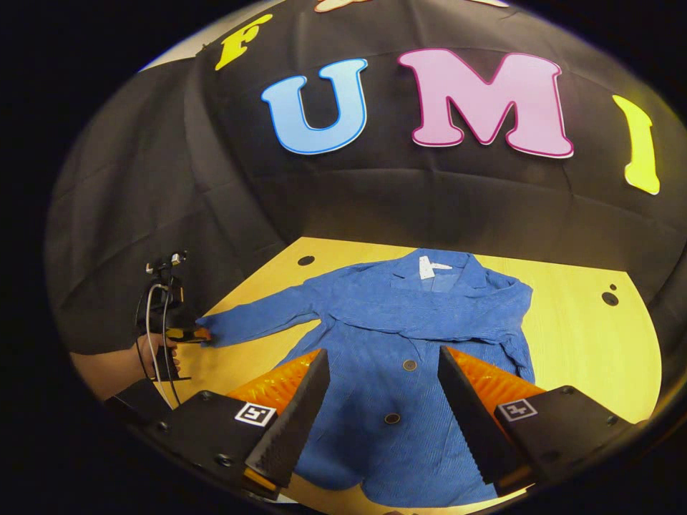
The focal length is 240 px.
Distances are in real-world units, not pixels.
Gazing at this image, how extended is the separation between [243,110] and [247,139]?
0.392 feet

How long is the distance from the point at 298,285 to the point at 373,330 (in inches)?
10.85

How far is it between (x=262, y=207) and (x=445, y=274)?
0.704 meters

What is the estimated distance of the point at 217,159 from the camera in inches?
27.08

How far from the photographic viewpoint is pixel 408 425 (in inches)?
8.24

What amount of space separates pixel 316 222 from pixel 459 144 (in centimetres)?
51.7

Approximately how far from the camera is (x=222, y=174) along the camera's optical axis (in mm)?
726

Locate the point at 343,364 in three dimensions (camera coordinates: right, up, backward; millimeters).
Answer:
(-6, -194, -332)

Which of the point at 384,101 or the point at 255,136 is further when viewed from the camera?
the point at 255,136

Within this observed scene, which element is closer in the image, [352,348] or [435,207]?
[352,348]

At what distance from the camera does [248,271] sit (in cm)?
94.1

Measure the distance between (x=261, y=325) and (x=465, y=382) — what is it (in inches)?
17.98

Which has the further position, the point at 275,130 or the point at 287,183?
the point at 287,183

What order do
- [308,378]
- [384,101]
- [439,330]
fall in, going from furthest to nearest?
[384,101] → [439,330] → [308,378]

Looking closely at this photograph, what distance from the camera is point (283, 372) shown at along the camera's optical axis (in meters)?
0.111

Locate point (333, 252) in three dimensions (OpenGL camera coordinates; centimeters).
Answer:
(-3.0, 1.9, -70.8)

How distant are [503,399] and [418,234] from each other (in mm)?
575

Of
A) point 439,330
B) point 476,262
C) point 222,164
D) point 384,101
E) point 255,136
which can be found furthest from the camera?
point 222,164

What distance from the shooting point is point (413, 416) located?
0.221 meters

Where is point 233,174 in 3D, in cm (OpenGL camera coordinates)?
(-43.0, 35.1, -75.2)

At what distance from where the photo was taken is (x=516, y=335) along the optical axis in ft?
0.906

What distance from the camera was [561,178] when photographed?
0.962 feet

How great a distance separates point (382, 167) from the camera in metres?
0.522
